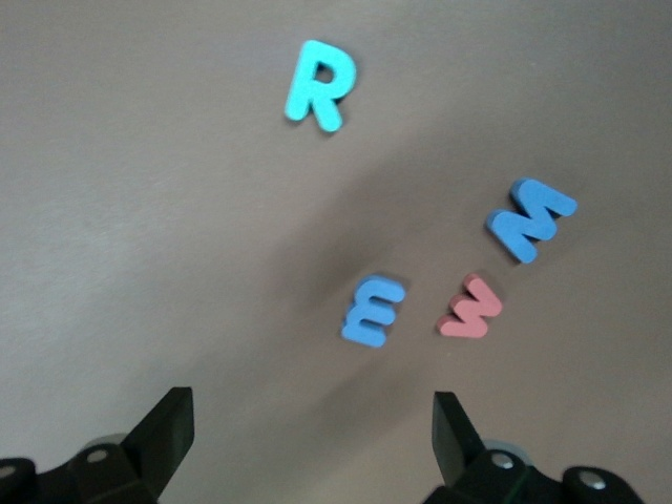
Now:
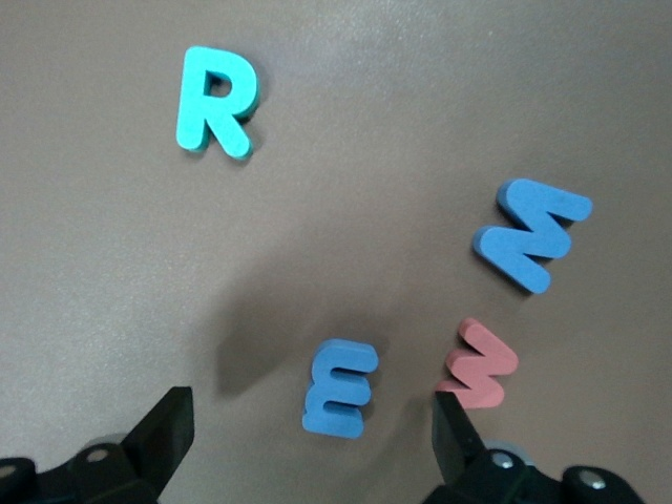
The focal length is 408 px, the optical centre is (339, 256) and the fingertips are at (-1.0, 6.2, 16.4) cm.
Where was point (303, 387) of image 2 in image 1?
[346, 306]
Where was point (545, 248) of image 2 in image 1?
[537, 232]
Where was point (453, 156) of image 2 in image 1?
[485, 154]
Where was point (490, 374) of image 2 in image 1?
[481, 314]
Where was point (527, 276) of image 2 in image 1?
[520, 250]
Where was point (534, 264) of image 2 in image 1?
[527, 242]
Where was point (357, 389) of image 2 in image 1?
[385, 313]
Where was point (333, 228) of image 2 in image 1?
[387, 193]
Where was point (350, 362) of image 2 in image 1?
[384, 294]
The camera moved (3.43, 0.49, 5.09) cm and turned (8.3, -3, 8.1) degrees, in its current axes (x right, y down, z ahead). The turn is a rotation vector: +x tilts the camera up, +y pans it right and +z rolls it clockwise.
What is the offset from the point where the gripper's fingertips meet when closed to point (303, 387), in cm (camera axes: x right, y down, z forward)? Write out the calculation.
In image 1: (346, 306)
Lens distortion: small
With the camera's turn undone = (346, 306) rotated by (-8.3, 3, -8.1) degrees = (379, 364)
Parallax in x = 379 - 303 = 76 px
Pixels from centre = 379 - 339 = 40 px
Depth = (focal length * move right - pixels from centre * move ahead) / parallax = (408 * 3.43 - 40 * 5.09) / 76 = (1399.44 - 203.6) / 76 = 1195.84 / 76 = 15.7 cm
Right of the camera = (x - centre x) * depth / focal length = (303 - 339) * 15.7 / 408 = -1.4 cm
Down from the camera = (y - centre y) * depth / focal length = (387 - 256) * 15.7 / 408 = 5.0 cm
From the fingertips = (right, down, depth) - fingertips = (-1.4, 5.0, 15.7) - (-1.0, 6.2, 16.4) = (-0.4, -1.2, -0.7) cm
Would the fingertips close on that exact spot? maybe
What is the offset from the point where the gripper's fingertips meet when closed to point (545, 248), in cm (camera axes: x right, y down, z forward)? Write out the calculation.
In image 1: (537, 232)
Lens distortion: small
With the camera's turn undone = (537, 232) rotated by (-8.3, 3, -8.1) degrees = (562, 261)
Parallax in x = 562 - 545 = 17 px
Pixels from centre = 562 - 339 = 223 px
Depth = (focal length * move right - pixels from centre * move ahead) / parallax = (408 * 3.43 - 223 * 5.09) / 17 = (1399.44 - 1135.07) / 17 = 264.37 / 17 = 15.6 cm
Right of the camera = (x - centre x) * depth / focal length = (545 - 339) * 15.6 / 408 = 7.9 cm
Down from the camera = (y - centre y) * depth / focal length = (248 - 256) * 15.6 / 408 = -0.3 cm
From the fingertips = (right, down, depth) - fingertips = (7.9, -0.3, 15.6) - (-1.0, 6.2, 16.4) = (8.9, -6.5, -0.8) cm
Would the fingertips close on that exact spot? no
